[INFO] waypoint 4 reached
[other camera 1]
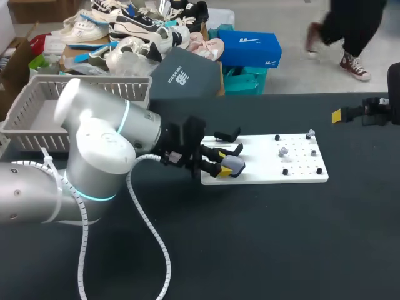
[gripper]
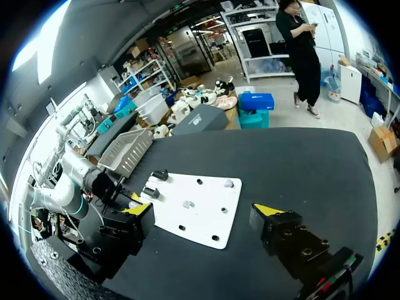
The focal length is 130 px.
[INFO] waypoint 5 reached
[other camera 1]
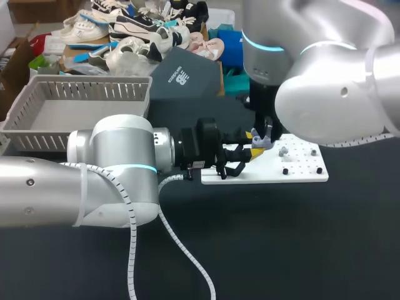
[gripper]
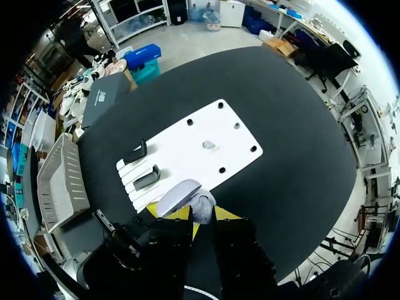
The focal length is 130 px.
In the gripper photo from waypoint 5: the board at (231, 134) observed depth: 27.1 cm.
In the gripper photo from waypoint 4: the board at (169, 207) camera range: 31.1 cm.
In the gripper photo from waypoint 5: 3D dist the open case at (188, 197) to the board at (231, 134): 20.0 cm.
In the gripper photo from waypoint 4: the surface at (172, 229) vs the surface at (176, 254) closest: The surface at (176, 254).
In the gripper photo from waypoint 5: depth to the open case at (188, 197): 10.3 cm.
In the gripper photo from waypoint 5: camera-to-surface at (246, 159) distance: 26.0 cm.
